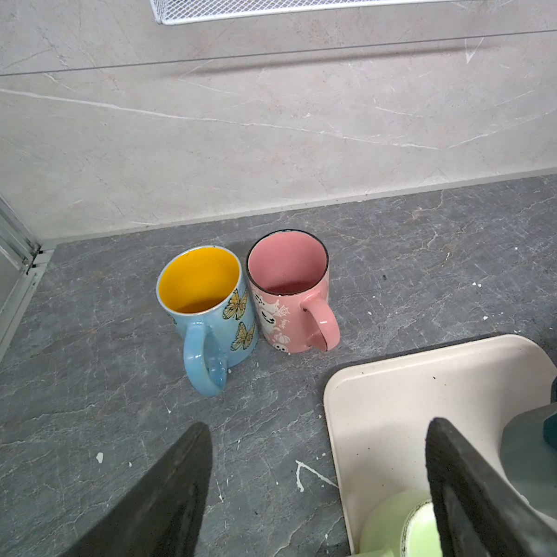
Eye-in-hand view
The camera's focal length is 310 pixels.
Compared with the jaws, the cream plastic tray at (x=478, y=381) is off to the right.
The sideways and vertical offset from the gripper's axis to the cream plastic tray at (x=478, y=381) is 18.7cm to the right and 18.6cm down.
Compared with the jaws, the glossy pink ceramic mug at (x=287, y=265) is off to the left.
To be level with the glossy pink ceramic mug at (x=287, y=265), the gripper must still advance 27.7cm.
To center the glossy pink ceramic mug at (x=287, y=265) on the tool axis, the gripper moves 3.5cm to the left and 8.4cm down.
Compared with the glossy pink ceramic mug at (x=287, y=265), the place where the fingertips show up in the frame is lower.
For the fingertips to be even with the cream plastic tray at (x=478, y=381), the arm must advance 20.1cm.
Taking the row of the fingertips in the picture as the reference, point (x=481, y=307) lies above it.
